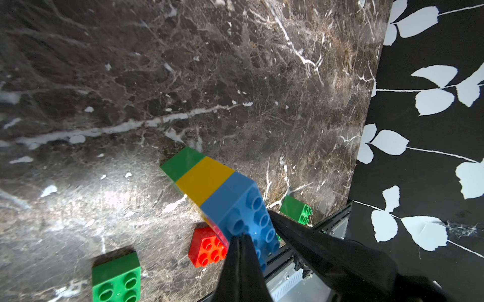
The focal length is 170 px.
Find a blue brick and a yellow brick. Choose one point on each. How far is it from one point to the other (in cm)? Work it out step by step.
Blue brick: at (234, 208), depth ~ 9.6 cm
Yellow brick: at (200, 181), depth ~ 12.2 cm
Gap in the image plane ~ 2.6 cm
Depth gap = 12.2 - 9.6 = 2.6 cm
Straight-line distance = sqrt(gap in the image plane**2 + depth gap**2) = sqrt(2.6**2 + 2.6**2) = 3.7 cm
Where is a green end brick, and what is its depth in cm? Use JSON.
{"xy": [116, 276], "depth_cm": 13.2}
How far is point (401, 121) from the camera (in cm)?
55.6
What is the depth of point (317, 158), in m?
0.378
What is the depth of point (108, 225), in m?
0.139
